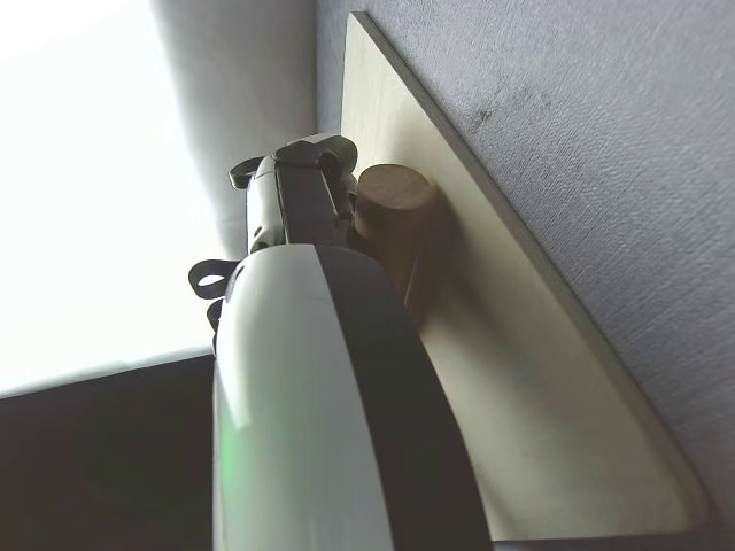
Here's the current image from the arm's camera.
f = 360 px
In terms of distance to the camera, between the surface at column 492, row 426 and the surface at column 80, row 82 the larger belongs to the surface at column 80, row 82.
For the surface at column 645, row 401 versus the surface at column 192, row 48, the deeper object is the surface at column 192, row 48.
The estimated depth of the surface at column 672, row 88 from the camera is 6 cm.
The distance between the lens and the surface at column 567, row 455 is 10 cm.
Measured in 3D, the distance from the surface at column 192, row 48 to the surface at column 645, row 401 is 32 cm.
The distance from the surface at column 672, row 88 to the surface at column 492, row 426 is 11 cm.
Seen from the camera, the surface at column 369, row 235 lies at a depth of 13 cm.
